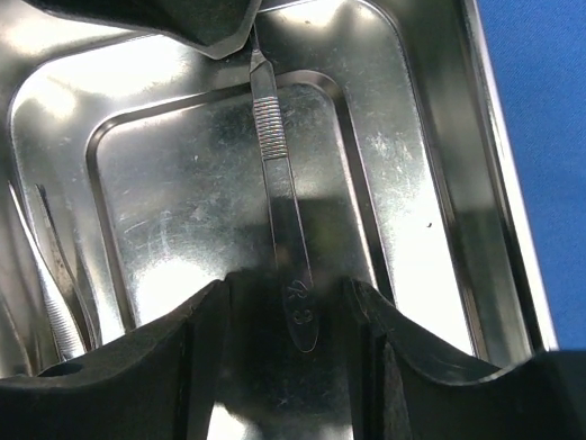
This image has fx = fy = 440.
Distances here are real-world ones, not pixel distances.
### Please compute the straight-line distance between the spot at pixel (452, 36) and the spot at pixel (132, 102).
107 mm.

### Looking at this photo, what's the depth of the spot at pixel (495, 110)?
111 mm.

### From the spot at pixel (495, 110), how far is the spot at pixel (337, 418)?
111 mm.

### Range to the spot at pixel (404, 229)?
153 mm.

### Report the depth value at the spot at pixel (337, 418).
152 mm.

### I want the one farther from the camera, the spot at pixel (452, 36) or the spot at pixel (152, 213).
The spot at pixel (152, 213).

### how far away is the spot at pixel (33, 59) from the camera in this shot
153 mm.

